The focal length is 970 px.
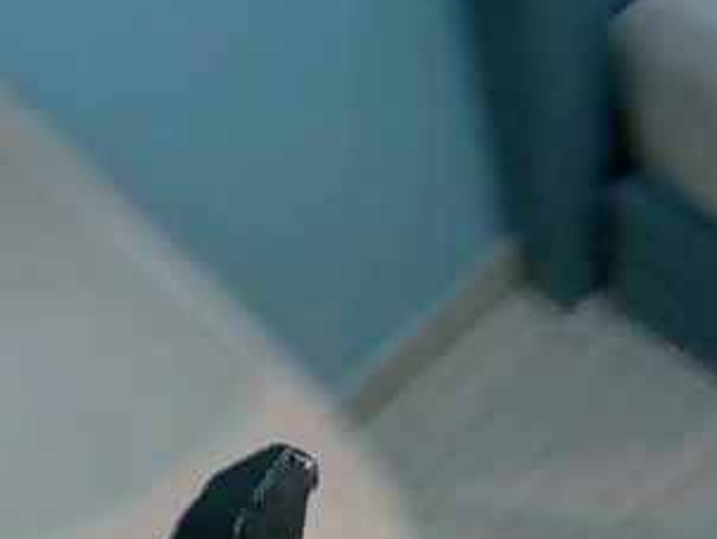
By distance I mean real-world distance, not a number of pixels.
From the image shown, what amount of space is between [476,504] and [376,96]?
1.248 ft

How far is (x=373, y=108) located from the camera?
34.28 inches

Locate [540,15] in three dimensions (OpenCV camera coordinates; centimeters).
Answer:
(14.7, -20.4, 79.2)

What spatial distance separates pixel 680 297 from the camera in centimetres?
80.0

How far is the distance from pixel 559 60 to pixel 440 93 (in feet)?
0.459

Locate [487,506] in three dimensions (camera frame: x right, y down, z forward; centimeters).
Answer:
(12.0, 22.0, 87.8)

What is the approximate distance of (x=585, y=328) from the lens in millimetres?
993

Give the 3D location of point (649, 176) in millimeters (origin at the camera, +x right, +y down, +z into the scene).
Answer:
(239, -77, 788)

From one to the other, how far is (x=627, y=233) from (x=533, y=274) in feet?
0.593

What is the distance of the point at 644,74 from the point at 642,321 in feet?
0.737

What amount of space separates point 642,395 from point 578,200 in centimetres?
21.4

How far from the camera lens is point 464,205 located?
1003 mm

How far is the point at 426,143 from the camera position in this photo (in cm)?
92.9

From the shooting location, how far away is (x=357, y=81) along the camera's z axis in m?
0.850

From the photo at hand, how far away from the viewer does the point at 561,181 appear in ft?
2.746

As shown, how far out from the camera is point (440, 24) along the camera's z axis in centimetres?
86.7

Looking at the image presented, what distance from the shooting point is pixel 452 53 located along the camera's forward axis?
874 millimetres

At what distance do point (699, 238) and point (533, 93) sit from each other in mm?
184
